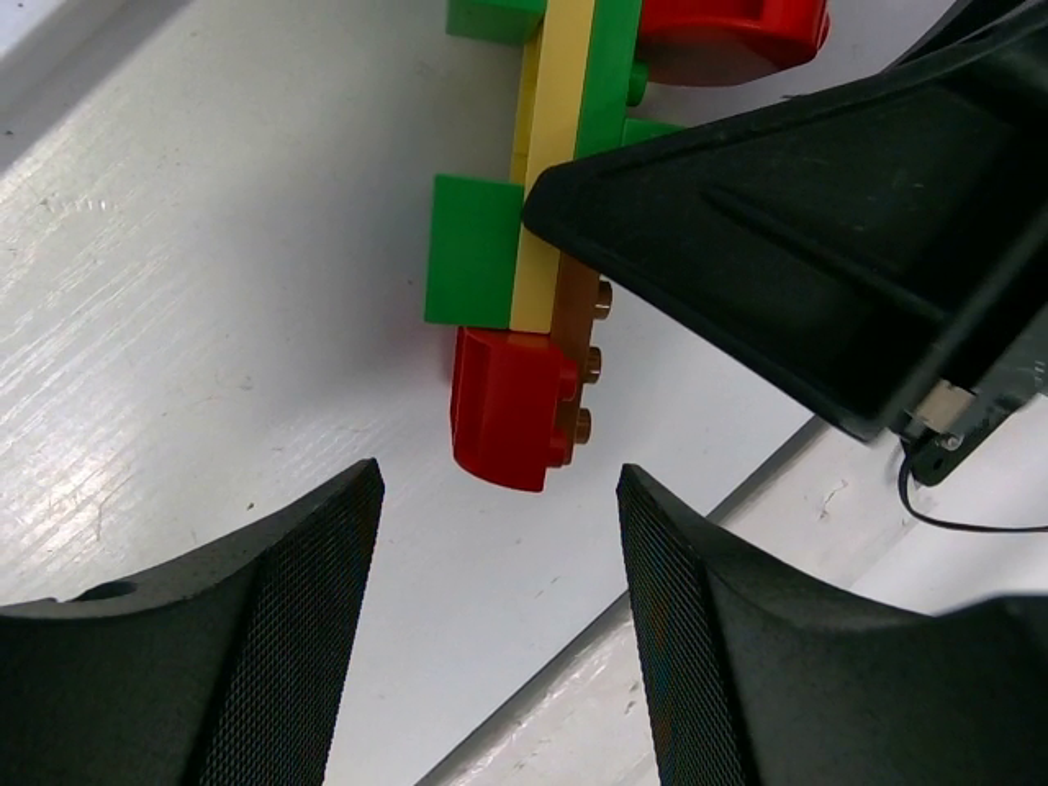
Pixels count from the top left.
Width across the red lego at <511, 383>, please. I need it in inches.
~0.9 in

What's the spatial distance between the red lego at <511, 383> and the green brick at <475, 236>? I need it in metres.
~0.031 m

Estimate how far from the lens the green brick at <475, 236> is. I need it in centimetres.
~13.0 cm

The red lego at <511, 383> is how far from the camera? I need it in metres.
~0.136 m

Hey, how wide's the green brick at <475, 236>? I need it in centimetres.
~1.7 cm

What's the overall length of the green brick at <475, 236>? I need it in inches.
~1.1 in

